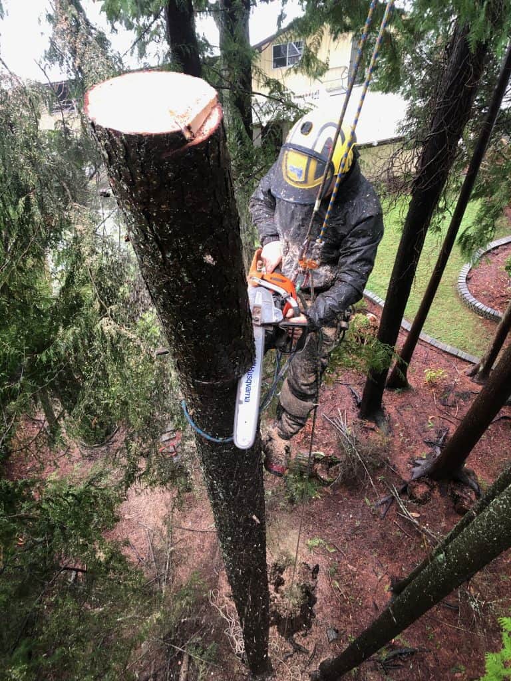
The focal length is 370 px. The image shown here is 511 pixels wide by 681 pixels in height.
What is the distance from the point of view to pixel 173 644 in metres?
3.47

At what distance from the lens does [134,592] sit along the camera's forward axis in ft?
10.8

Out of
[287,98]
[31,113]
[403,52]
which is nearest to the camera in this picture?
[31,113]

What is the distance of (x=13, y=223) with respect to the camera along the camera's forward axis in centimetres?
306

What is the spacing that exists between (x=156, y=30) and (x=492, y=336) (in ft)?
25.6

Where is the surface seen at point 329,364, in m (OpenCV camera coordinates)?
(0.87, 0.28, 4.42)

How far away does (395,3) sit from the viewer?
10.3 feet

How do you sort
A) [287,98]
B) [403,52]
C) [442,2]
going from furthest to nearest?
[287,98] > [403,52] > [442,2]

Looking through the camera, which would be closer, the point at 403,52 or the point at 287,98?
the point at 403,52

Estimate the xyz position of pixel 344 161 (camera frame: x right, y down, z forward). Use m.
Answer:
(0.57, -1.15, 2.40)

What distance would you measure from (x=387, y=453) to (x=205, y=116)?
19.1 feet

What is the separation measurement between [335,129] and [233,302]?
196cm

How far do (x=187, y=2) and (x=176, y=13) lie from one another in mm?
152

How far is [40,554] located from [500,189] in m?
5.98

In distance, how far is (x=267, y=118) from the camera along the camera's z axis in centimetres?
548

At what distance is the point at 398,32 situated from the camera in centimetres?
317

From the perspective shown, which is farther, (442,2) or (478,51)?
(478,51)

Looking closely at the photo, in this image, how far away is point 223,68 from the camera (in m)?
4.44

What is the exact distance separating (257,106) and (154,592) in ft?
18.8

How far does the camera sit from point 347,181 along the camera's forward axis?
2.68 metres

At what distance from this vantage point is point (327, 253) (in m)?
2.97

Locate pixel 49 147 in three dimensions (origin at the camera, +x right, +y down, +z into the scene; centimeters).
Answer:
(-178, -167, 324)

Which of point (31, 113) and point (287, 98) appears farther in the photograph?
point (287, 98)
